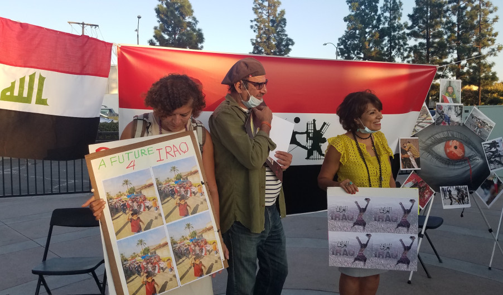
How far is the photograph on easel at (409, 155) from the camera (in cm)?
373.4
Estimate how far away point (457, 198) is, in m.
4.023
